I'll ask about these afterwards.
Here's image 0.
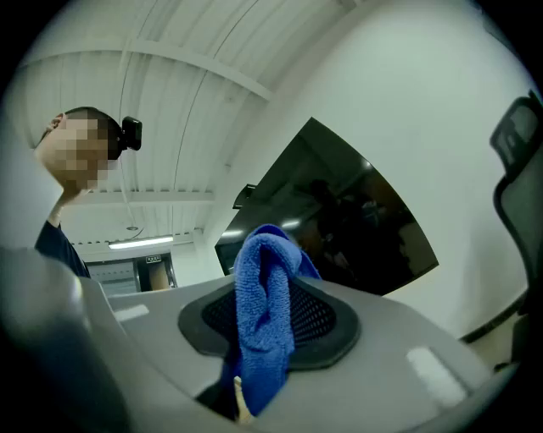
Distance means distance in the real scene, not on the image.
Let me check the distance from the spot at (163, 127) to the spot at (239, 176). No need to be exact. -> approximately 1.1 m
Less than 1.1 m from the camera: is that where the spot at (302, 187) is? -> yep
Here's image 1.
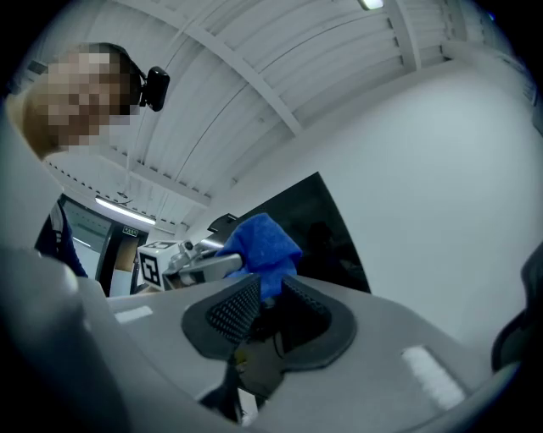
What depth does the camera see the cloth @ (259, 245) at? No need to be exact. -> approximately 0.2 m
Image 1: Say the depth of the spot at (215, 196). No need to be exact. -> approximately 2.1 m
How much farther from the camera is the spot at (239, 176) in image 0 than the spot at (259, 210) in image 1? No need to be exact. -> 1.2 m
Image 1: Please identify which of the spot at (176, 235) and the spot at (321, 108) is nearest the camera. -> the spot at (321, 108)
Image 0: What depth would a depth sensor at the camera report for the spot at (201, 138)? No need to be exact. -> approximately 1.3 m
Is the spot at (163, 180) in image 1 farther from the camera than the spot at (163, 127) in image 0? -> yep
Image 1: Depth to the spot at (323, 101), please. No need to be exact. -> approximately 1.1 m
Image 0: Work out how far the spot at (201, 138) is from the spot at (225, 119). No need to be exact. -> approximately 0.4 m
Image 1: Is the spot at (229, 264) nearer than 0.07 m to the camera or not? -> nope
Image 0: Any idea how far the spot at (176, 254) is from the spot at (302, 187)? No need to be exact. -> approximately 3.4 m
